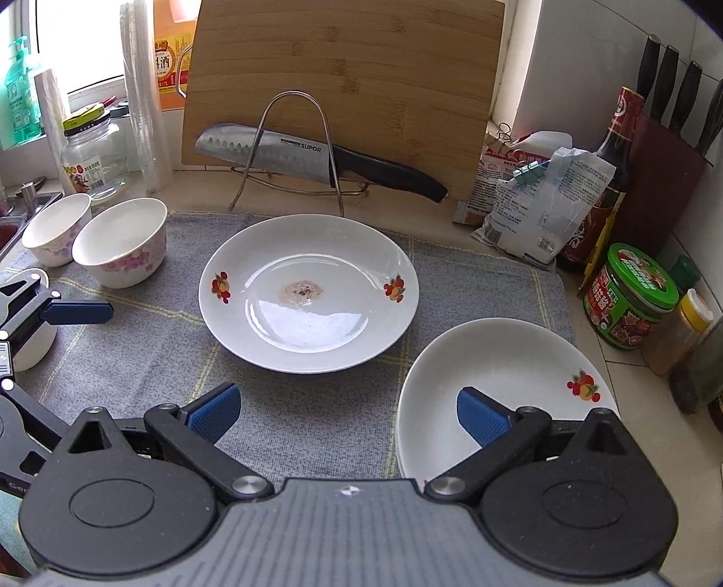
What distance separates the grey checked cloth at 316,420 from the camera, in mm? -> Estimated at 221 mm.
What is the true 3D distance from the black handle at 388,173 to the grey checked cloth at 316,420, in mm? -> I get 244 mm.
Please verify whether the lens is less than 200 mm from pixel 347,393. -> no
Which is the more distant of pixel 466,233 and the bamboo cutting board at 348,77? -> I think pixel 466,233.
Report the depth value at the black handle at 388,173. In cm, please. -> Roughly 32.0 cm from the viewpoint.
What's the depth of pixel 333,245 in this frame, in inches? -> Depth: 12.7 in.
